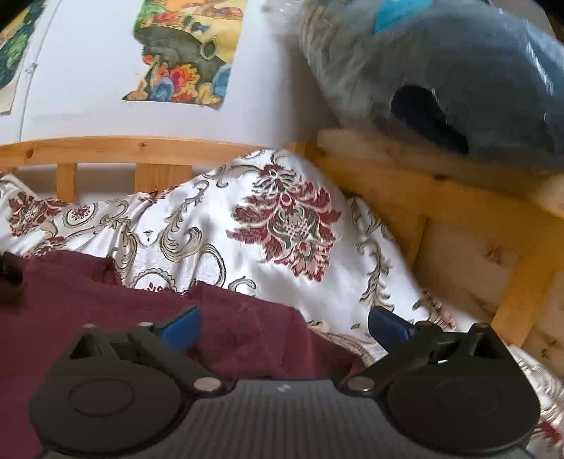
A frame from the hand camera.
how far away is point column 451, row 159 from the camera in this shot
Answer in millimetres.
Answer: Roughly 258 mm from the viewpoint.
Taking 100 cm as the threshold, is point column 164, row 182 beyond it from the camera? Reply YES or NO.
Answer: NO
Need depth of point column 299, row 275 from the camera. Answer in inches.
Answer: Roughly 11.7 in.
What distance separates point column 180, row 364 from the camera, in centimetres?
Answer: Looks like 6.3 cm.
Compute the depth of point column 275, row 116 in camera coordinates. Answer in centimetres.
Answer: I'd estimate 57.8 cm.
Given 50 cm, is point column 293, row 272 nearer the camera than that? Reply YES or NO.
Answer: YES
